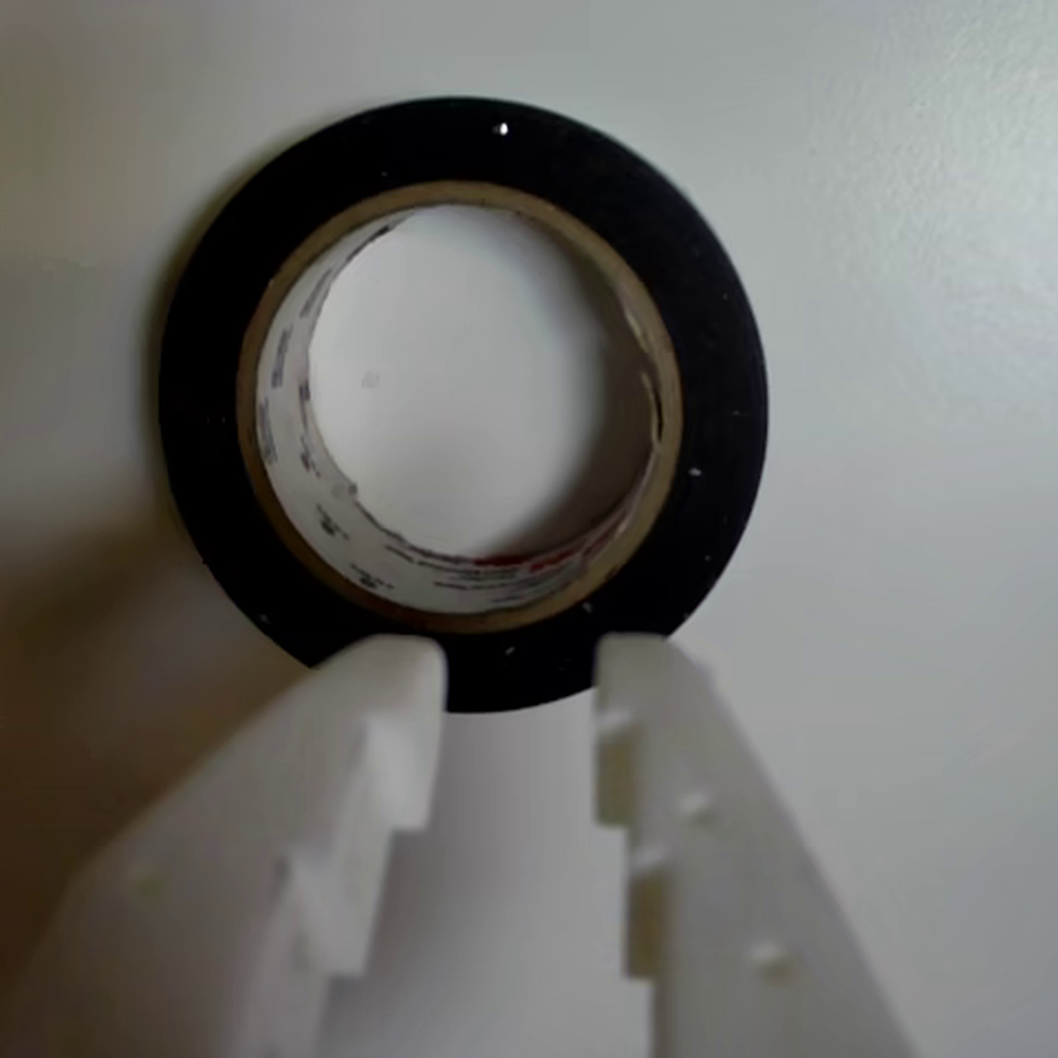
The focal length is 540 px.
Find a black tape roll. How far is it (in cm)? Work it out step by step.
Pixel: (532, 153)
Endpoints: (172, 306), (754, 492)
Size in the image = sqrt((754 - 172)^2 + (492 - 306)^2) = 611 px
Physical size ≈ 12.7 cm
Distance = focal length * physical size / size in the image = 540 * 12.7 / 611 = 11.2 cm
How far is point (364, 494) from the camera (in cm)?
12.7
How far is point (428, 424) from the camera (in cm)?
12.3
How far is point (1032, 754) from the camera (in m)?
0.14
